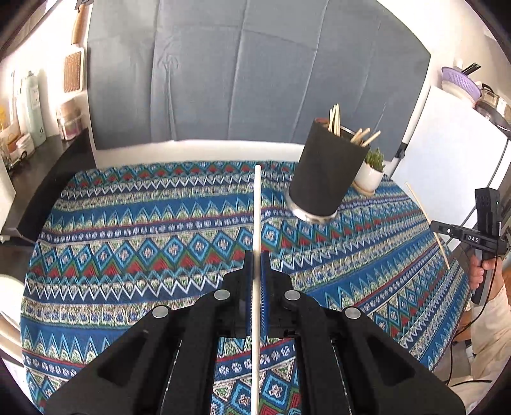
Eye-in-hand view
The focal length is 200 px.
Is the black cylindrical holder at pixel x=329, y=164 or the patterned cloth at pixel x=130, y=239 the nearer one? the patterned cloth
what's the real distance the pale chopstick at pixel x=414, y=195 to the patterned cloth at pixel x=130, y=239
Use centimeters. 108.8 cm
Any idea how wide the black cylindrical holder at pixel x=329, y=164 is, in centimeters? 10.4 cm
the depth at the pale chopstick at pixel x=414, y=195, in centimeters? 73.1 cm
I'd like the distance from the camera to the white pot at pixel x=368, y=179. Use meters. 0.463 m
